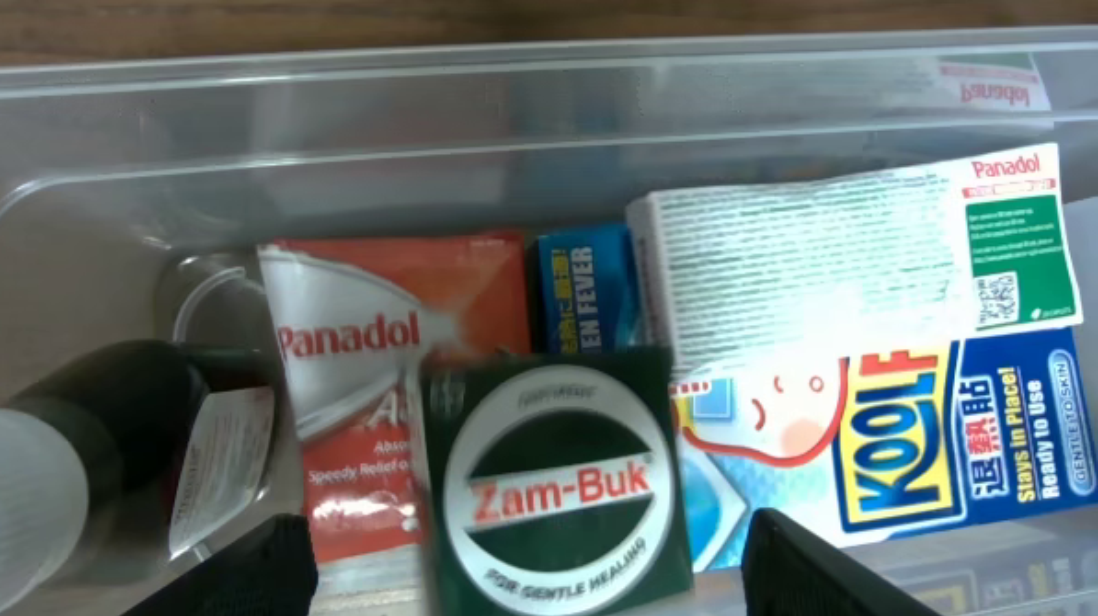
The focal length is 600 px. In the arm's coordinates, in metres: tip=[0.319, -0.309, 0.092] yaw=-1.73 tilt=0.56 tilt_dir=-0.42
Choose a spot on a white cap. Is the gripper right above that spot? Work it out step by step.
White cap: at (4, 486)
Spot straight below the gripper: (484, 501)
Gap right in the picture: about -0.067 m
Gap up in the picture: about 0.013 m
Picture right, in the arm's axes = (cos(yaw), sin(yaw)) = (cos(-1.73), sin(-1.73)) = (-0.159, -0.987)
Picture up, in the arm's axes = (-sin(yaw), cos(yaw)) = (0.987, -0.159)
Move = gap right * picture right + gap up * picture up = -0.067 * (-0.159, -0.987) + 0.013 * (0.987, -0.159) = (0.023, 0.064) m
New position = tip + move = (0.319, -0.309) + (0.023, 0.064) = (0.342, -0.245) m
Length of the move = sqrt(0.023^2 + 0.064^2) = 0.068 m
Lined up (within 0.02 m)? 0.068 >= 0.02, so no
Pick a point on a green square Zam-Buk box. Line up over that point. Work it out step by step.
Green square Zam-Buk box: at (549, 451)
Spot straight below the gripper: (484, 501)
Gap right in the picture: about 0.015 m
Gap up in the picture: about 0.010 m
Picture right, in the arm's axes = (cos(yaw), sin(yaw)) = (cos(-1.73), sin(-1.73)) = (-0.159, -0.987)
Picture up, in the arm's axes = (-sin(yaw), cos(yaw)) = (0.987, -0.159)
Move = gap right * picture right + gap up * picture up = 0.015 * (-0.159, -0.987) + 0.010 * (0.987, -0.159) = (0.007, -0.016) m
New position = tip + move = (0.319, -0.309) + (0.007, -0.016) = (0.326, -0.325) m
Length of the move = sqrt(0.007^2 + (-0.016)^2) = 0.017 m
Lined up already (within 0.02 m)? 0.017 < 0.02, so yes
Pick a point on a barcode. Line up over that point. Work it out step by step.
Barcode: at (997, 291)
Spot straight below the gripper: (484, 501)
Gap right in the picture: about 0.136 m
Gap up in the picture: about 0.050 m
Picture right, in the arm's axes = (cos(yaw), sin(yaw)) = (cos(-1.73), sin(-1.73)) = (-0.159, -0.987)
Picture up, in the arm's axes = (-sin(yaw), cos(yaw)) = (0.987, -0.159)
Move = gap right * picture right + gap up * picture up = 0.136 * (-0.159, -0.987) + 0.050 * (0.987, -0.159) = (0.028, -0.142) m
New position = tip + move = (0.319, -0.309) + (0.028, -0.142) = (0.347, -0.451) m
Length of the move = sqrt(0.028^2 + (-0.142)^2) = 0.145 m
Lined up already (within 0.02 m)? 0.145 >= 0.02, so no
